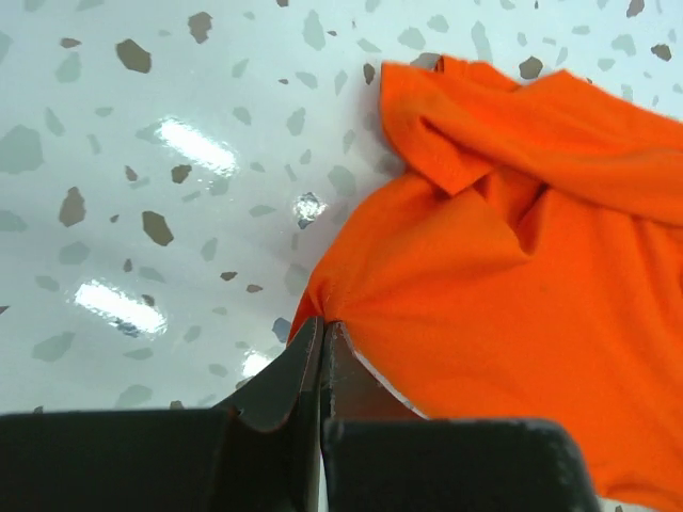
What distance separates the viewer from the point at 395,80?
24.2 cm

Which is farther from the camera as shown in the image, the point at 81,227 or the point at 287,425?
the point at 81,227

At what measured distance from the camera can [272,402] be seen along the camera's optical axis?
0.253 feet

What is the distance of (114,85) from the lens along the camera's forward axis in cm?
21.8

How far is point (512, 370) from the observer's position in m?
0.27

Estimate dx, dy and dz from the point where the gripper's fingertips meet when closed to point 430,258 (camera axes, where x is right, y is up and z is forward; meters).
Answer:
(0.052, 0.025, 0.073)

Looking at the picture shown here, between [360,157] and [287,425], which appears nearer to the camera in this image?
[287,425]

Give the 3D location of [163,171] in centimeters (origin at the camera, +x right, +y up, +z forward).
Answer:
(-10.1, 4.9, 22.7)

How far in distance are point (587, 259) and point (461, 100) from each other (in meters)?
0.14

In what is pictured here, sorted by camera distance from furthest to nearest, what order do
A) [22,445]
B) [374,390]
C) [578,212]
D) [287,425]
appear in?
1. [578,212]
2. [374,390]
3. [287,425]
4. [22,445]

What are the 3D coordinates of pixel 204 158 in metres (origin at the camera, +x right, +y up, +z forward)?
(-0.081, 0.057, 0.232)

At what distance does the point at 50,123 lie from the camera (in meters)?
0.21

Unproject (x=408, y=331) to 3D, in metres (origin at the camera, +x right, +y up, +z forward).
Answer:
(0.034, -0.040, 0.234)

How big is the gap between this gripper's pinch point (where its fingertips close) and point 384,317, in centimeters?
8.3

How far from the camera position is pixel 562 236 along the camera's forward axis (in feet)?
0.88

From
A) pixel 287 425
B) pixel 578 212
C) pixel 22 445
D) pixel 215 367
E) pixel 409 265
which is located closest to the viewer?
pixel 22 445

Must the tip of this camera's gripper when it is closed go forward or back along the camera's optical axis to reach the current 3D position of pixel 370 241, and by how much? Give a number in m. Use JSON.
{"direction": "forward", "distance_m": 0.069}

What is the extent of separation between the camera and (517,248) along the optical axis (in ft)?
0.81

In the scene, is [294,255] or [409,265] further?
[294,255]

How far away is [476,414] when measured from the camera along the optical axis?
0.26m

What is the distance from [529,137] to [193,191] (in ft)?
0.67

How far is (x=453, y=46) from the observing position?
0.868 feet

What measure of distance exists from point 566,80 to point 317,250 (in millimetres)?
197

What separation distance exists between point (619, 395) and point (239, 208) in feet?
0.95

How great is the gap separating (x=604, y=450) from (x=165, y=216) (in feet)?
1.09

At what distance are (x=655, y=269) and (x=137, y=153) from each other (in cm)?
34.1

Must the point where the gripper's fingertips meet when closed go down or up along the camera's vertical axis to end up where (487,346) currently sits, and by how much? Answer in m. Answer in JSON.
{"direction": "down", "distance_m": 0.029}
